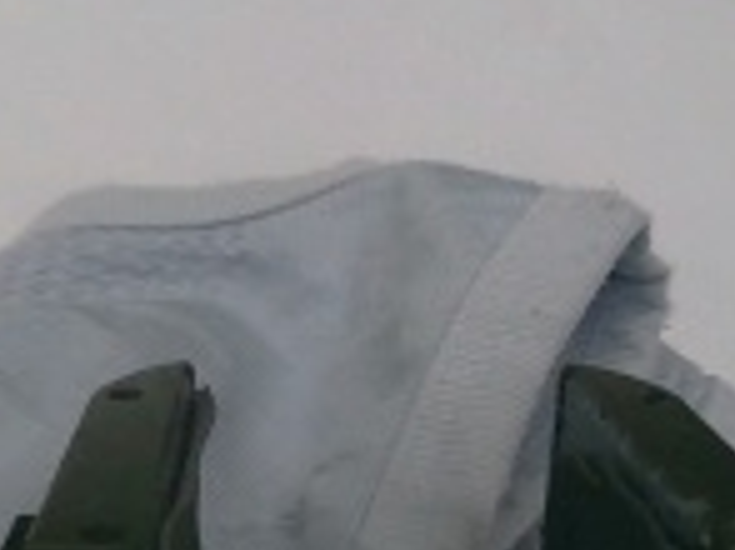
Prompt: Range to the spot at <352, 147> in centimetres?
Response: 23.7

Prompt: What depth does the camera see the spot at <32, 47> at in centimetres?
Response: 24.4

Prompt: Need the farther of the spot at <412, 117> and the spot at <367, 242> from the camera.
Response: spot at <412, 117>

